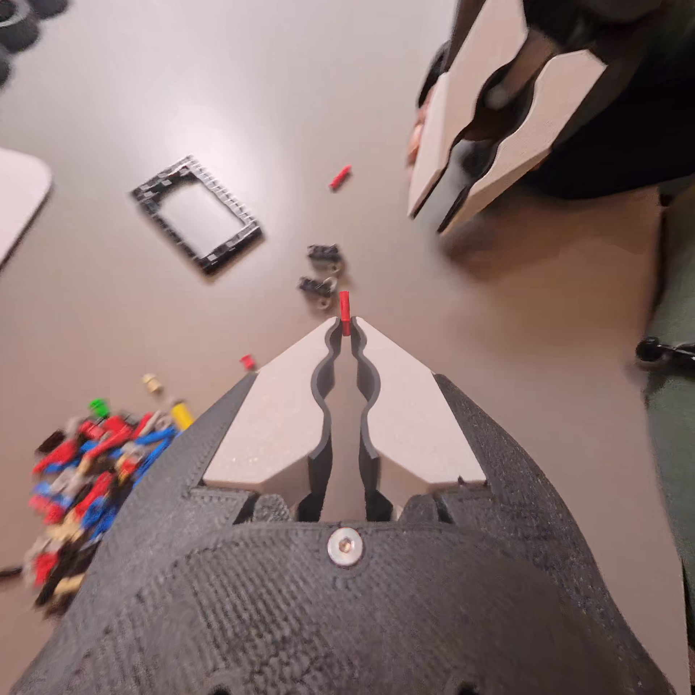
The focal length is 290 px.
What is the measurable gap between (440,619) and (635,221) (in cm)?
32.1

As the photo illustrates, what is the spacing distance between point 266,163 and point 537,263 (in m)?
0.227

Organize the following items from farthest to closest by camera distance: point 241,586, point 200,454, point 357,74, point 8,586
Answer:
1. point 357,74
2. point 8,586
3. point 200,454
4. point 241,586

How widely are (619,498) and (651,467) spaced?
0.101 feet

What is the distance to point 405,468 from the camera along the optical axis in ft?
0.220

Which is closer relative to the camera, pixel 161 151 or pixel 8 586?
pixel 8 586

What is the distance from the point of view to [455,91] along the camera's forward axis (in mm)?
145

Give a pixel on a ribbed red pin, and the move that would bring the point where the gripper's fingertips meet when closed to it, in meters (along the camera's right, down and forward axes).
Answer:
(344, 306), offset (-0.002, -0.007, -0.002)

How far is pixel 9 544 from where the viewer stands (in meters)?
0.164

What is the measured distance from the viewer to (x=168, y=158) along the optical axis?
0.235m

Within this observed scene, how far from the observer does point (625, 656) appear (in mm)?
42

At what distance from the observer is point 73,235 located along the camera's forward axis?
0.215 m

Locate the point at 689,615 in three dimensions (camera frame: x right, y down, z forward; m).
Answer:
(0.199, 0.156, 0.170)

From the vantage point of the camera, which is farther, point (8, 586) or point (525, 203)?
point (525, 203)

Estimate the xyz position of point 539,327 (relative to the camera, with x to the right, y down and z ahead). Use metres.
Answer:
(0.137, -0.015, 0.208)

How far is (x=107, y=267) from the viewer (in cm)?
20.9

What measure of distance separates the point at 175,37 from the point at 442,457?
41.3 cm

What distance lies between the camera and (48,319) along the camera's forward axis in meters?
0.198
